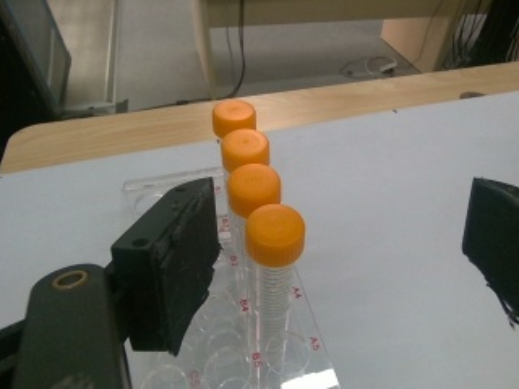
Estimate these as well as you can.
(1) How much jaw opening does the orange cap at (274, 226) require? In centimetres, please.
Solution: 2.0 cm
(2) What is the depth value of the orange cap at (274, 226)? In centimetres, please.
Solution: 12.0 cm
